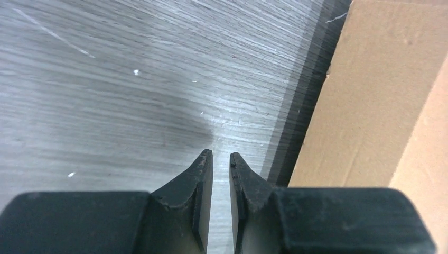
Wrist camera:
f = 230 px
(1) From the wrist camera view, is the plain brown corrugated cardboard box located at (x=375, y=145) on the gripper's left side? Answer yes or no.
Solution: no
